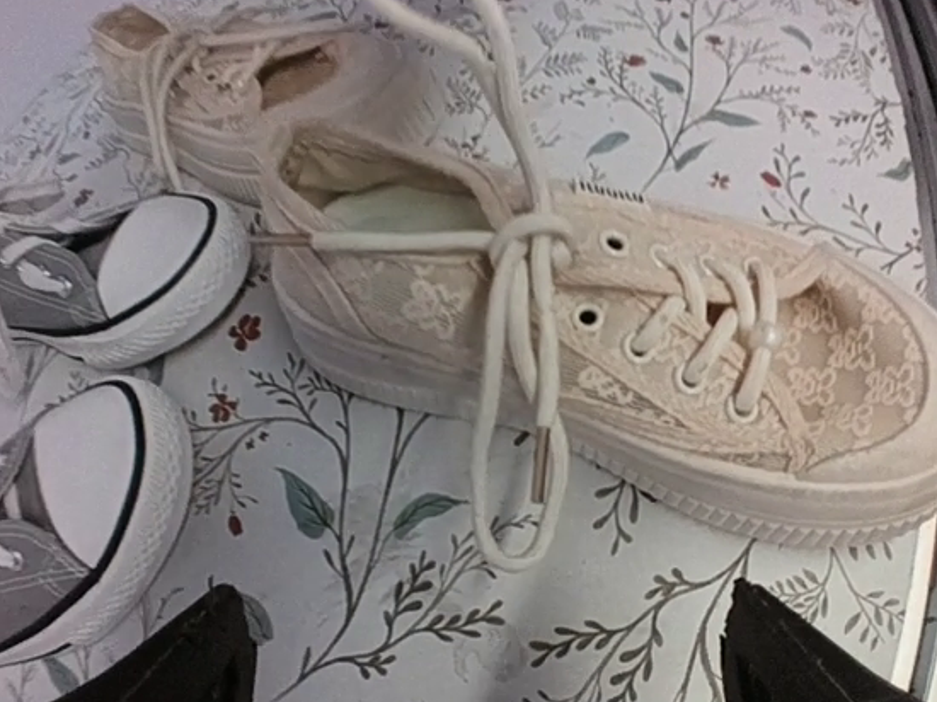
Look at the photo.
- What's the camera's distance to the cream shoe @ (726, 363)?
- 0.144 metres.
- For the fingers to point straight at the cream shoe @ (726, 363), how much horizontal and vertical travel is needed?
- Right 0.063 metres, then up 0.017 metres.
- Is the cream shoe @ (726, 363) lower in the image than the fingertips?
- No.
